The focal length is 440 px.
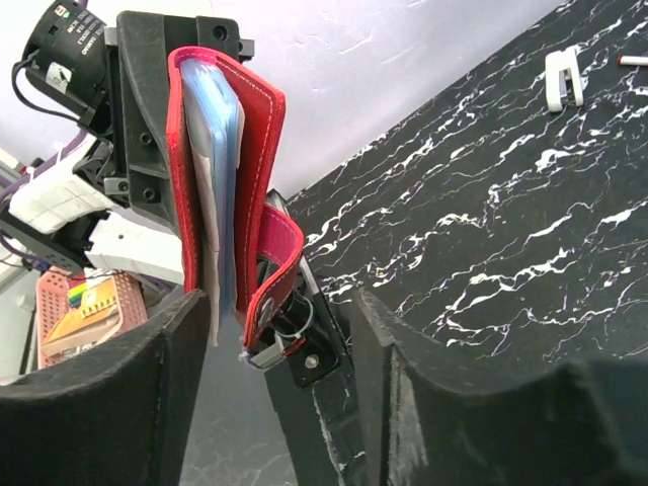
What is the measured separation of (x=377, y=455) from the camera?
0.112 metres

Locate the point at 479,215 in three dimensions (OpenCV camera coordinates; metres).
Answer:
(0.205, -0.037, 0.594)

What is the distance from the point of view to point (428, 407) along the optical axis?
0.068m

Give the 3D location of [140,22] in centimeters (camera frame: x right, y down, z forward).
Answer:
(-9.0, -10.8, 21.1)

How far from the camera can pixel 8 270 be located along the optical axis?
3.962 ft

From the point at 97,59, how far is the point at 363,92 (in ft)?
1.870

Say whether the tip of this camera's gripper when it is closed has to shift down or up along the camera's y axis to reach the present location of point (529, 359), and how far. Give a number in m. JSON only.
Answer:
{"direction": "down", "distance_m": 0.102}

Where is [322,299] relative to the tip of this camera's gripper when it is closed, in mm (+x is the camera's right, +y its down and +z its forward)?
(13, 63, 494)

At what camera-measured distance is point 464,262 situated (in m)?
0.566

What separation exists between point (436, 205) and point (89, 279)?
28.07 inches

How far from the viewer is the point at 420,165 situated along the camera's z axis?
701mm

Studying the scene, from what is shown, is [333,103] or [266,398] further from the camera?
[333,103]

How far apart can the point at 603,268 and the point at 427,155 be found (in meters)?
0.311

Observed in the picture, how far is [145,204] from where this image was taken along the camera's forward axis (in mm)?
235

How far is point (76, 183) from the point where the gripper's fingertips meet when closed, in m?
0.366

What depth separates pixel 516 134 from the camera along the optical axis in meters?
0.639

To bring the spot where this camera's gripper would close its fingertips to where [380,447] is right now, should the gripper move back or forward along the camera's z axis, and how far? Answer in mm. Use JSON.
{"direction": "back", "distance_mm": 41}

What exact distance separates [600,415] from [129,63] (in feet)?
0.756

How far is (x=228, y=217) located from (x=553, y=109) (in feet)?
2.029

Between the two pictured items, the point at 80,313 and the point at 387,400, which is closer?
the point at 387,400

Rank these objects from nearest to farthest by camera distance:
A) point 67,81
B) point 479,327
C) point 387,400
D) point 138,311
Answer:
point 387,400
point 67,81
point 479,327
point 138,311

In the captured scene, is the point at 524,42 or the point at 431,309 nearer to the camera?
the point at 431,309

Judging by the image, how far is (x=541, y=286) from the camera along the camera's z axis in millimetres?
500

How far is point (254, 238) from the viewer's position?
0.485ft

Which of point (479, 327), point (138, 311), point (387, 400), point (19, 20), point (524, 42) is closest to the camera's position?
point (387, 400)

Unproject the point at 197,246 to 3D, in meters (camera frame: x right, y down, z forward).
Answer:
(-0.043, 0.001, 0.148)

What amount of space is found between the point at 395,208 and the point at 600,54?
36.0 centimetres
